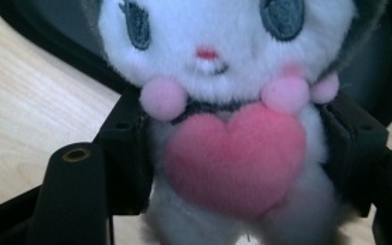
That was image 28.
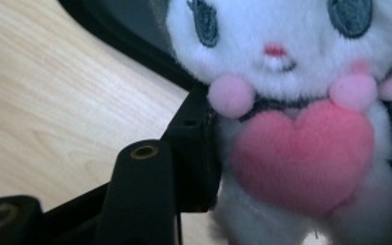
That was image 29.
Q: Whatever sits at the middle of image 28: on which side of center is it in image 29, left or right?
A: right
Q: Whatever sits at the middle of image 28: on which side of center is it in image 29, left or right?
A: right
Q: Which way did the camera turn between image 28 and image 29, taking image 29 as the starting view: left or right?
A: right
